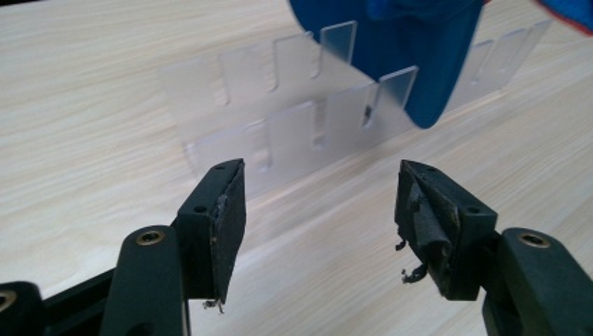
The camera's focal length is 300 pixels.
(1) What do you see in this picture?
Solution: Two black gripper fingers are open above a pale wood-grain surface, with clear slotted plastic panels and part of a blue object with red edging beyond them.
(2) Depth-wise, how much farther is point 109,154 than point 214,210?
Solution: 14.6 centimeters
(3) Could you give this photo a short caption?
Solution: Open black gripper facing clear slotted panels
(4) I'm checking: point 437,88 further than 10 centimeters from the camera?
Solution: yes
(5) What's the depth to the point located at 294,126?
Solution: 16.9 centimeters
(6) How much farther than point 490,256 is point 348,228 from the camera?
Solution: 12.4 centimeters
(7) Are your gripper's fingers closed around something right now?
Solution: No, the fingers are apart with nothing between them.
